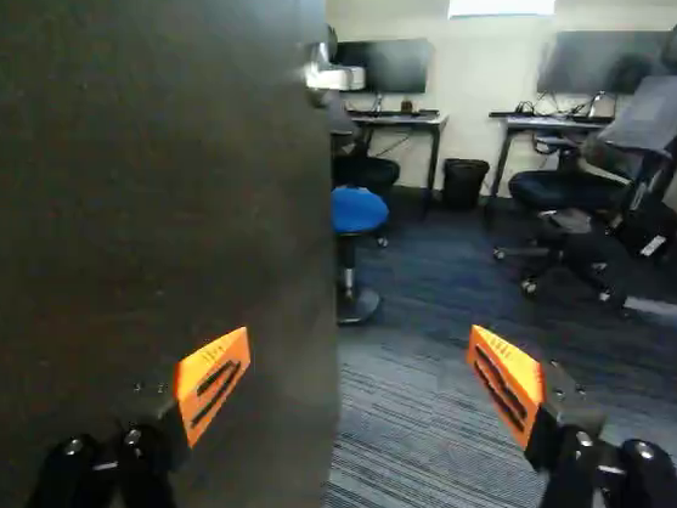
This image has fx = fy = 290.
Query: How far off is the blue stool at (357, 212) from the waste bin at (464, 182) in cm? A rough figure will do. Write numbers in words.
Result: one hundred seventy-three centimetres
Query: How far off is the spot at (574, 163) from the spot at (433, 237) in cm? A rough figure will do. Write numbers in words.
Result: ninety-three centimetres
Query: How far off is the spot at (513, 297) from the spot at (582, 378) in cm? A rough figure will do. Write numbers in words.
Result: fifty-two centimetres
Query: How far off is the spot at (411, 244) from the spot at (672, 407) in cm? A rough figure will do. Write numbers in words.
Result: one hundred forty-six centimetres
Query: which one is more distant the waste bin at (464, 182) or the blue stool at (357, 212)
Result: the waste bin
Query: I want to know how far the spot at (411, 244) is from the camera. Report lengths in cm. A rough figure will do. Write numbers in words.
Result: two hundred five centimetres
